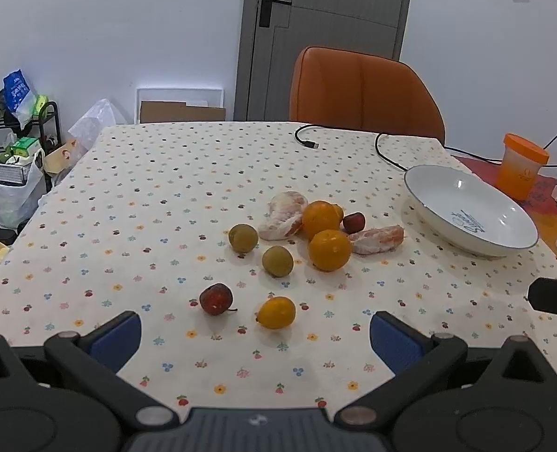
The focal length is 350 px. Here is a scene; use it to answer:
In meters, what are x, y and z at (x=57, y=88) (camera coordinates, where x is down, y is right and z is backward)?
(-0.759, -1.189, -1.506)

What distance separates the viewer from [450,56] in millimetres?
1321

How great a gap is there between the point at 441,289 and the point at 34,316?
37.1cm

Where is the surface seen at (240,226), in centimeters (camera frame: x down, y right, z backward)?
(0.0, -3.6, -32.4)

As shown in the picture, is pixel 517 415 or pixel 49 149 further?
pixel 49 149

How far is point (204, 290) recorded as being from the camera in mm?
255

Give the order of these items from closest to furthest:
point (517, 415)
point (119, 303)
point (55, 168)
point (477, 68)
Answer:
point (517, 415) → point (119, 303) → point (477, 68) → point (55, 168)

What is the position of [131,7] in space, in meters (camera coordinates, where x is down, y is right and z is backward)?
(-1.104, -0.715, -1.377)

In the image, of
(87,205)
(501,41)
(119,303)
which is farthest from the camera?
(501,41)

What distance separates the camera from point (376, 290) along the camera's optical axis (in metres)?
0.305

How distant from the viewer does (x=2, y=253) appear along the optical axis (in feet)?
3.983

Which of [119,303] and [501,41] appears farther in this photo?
[501,41]

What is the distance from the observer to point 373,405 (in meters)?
0.063

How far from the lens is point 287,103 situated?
1811mm

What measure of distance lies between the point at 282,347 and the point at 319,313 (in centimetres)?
4.7

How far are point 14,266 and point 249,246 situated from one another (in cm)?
23.1

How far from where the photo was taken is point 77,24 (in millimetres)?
1349

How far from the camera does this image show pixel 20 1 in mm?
1167

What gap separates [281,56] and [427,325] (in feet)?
5.563

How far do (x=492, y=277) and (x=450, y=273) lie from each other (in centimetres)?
6.4

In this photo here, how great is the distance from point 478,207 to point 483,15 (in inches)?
45.03

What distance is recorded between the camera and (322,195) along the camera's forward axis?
0.446 metres

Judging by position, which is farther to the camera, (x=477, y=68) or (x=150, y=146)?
(x=477, y=68)
